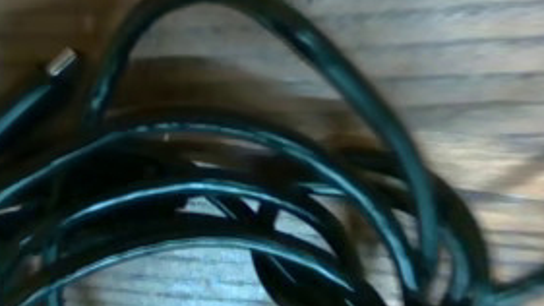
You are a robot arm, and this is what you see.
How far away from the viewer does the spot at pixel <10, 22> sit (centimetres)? 12.3 cm.
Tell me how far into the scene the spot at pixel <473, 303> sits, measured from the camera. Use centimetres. 14.4 cm.
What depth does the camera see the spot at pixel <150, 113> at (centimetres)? 12.6 cm.
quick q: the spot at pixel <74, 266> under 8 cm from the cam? No.
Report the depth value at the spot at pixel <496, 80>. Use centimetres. 13.6 cm.
